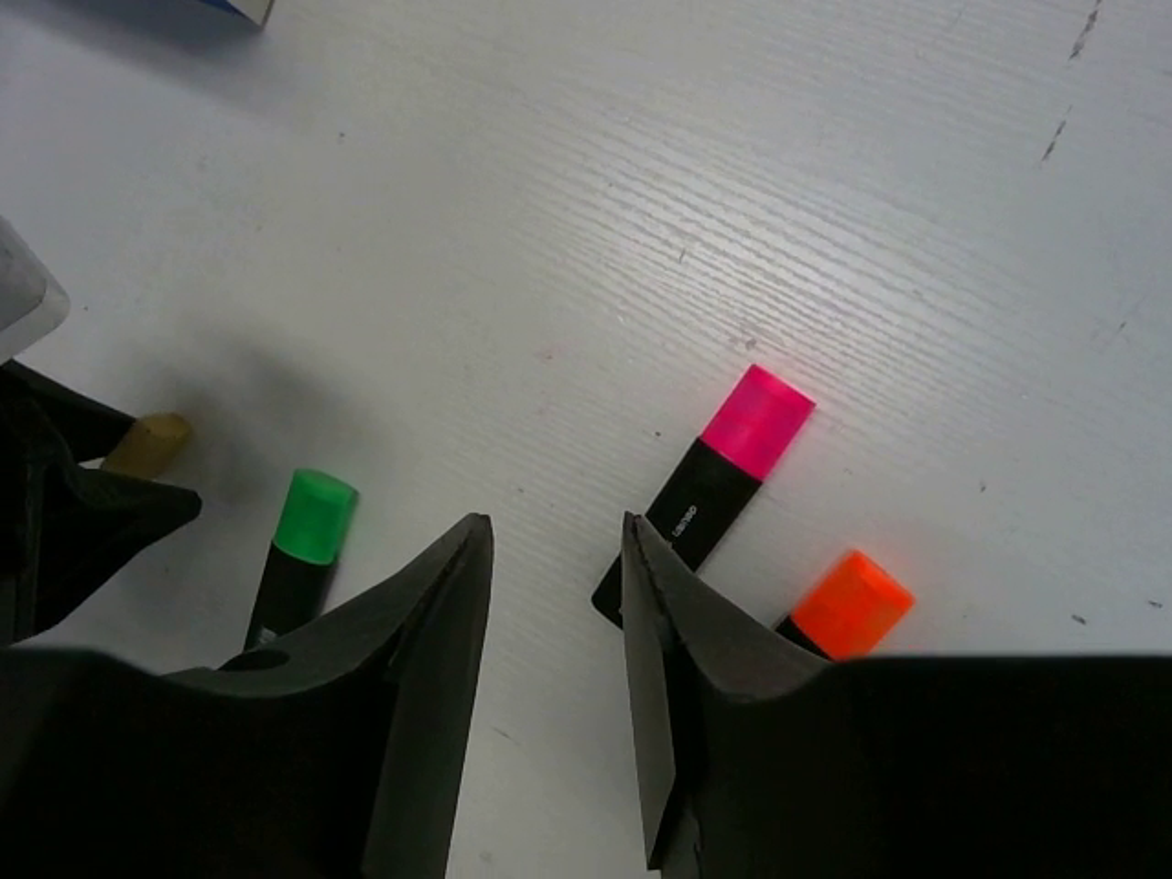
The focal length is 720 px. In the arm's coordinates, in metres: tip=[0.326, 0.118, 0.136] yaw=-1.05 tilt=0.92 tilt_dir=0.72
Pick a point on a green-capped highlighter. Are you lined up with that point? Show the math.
Green-capped highlighter: pixel (319, 502)
Spot straight below the gripper: (652, 499)
Error right in the image ~ -0.132 m
Error up in the image ~ -0.003 m
Image right, in the arm's axes = (cos(yaw), sin(yaw)) = (cos(-1.05), sin(-1.05)) = (0.498, -0.867)
Image up, in the arm's axes = (-sin(yaw), cos(yaw)) = (0.867, 0.498)
Move = error right * image right + error up * image up = -0.132 * (0.498, -0.867) + (-0.003) * (0.867, 0.498) = (-0.068, 0.113) m
Target = tip + move = (0.326, 0.118) + (-0.068, 0.113) = (0.258, 0.231) m
Length of the move = sqrt((-0.068)**2 + 0.113**2) = 0.132 m
Lined up (within 0.02 m)? 0.132 >= 0.02, so no
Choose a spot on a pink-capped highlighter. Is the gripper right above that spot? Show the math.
Pink-capped highlighter: pixel (746, 438)
Spot straight below the gripper: (652, 499)
Error right in the image ~ 0.034 m
Error up in the image ~ 0.022 m
Image right, in the arm's axes = (cos(yaw), sin(yaw)) = (cos(-1.05), sin(-1.05)) = (0.498, -0.867)
Image up, in the arm's axes = (-sin(yaw), cos(yaw)) = (0.867, 0.498)
Move = error right * image right + error up * image up = 0.034 * (0.498, -0.867) + 0.022 * (0.867, 0.498) = (0.036, -0.019) m
Target = tip + move = (0.326, 0.118) + (0.036, -0.019) = (0.362, 0.099) m
Length of the move = sqrt(0.036**2 + (-0.019)**2) = 0.041 m
Lined up (within 0.02 m)? 0.041 >= 0.02, so no
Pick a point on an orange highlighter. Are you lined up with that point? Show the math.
Orange highlighter: pixel (856, 605)
Spot straight below the gripper: (652, 499)
Error right in the image ~ 0.070 m
Error up in the image ~ -0.033 m
Image right, in the arm's axes = (cos(yaw), sin(yaw)) = (cos(-1.05), sin(-1.05)) = (0.498, -0.867)
Image up, in the arm's axes = (-sin(yaw), cos(yaw)) = (0.867, 0.498)
Move = error right * image right + error up * image up = 0.070 * (0.498, -0.867) + (-0.033) * (0.867, 0.498) = (0.006, -0.077) m
Target = tip + move = (0.326, 0.118) + (0.006, -0.077) = (0.332, 0.041) m
Length of the move = sqrt(0.006**2 + (-0.077)**2) = 0.077 m
Lined up (within 0.02 m)? 0.077 >= 0.02, so no
